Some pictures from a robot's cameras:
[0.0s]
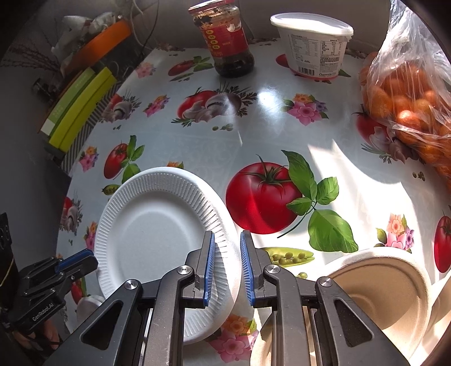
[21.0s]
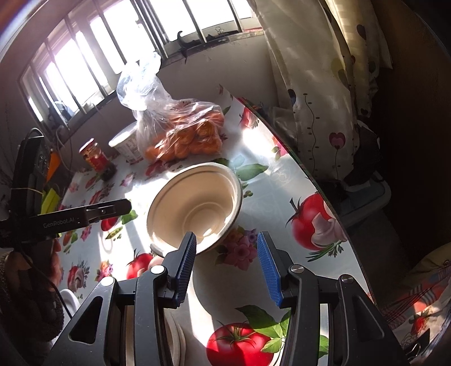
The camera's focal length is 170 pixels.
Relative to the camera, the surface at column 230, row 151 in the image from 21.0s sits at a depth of 0.33 m.
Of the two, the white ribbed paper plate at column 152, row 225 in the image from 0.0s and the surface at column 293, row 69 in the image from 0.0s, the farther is the surface at column 293, row 69 in the image from 0.0s.
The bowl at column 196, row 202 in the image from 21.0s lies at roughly 0.25 m from the camera.
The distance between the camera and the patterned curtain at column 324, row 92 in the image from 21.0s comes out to 0.29 m.
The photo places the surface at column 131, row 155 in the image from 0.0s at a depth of 0.24 m.
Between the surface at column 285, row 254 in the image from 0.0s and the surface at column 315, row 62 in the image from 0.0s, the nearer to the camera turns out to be the surface at column 285, row 254 in the image from 0.0s.
